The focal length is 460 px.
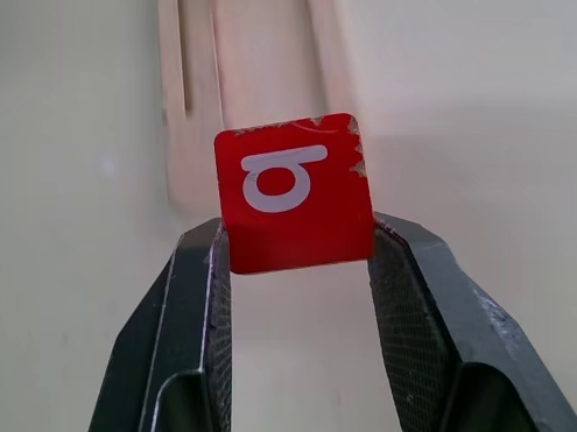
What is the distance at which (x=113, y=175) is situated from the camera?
0.478ft

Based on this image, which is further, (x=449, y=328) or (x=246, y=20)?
(x=246, y=20)

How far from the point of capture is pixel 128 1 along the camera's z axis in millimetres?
164

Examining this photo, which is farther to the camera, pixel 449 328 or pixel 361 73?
pixel 361 73

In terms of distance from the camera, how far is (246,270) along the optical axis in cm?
9.5

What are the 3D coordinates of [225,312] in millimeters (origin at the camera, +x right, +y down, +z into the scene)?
(-10, 16, 75)

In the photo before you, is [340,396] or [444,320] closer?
[444,320]

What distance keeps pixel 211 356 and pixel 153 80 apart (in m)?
0.12

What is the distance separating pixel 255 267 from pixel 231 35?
0.10m

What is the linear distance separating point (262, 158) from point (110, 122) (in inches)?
3.05

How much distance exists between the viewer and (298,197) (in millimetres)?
97

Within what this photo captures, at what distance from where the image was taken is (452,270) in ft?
0.23

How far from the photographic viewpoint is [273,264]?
0.310ft

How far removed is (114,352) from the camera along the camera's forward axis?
6.2 cm

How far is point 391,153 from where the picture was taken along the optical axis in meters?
0.15

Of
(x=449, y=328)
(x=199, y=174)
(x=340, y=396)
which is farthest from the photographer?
(x=199, y=174)

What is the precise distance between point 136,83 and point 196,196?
5.0 cm

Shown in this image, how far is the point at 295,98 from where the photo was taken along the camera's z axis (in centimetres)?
15.3

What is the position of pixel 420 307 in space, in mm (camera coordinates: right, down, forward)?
(19, 13, 68)

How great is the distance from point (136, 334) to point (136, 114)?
0.349 ft

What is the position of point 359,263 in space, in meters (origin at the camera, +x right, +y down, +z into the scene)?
(0.018, 0.012, 0.120)

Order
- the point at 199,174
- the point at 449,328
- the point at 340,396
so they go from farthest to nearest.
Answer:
the point at 199,174 → the point at 340,396 → the point at 449,328

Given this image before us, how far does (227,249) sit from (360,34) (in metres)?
0.11
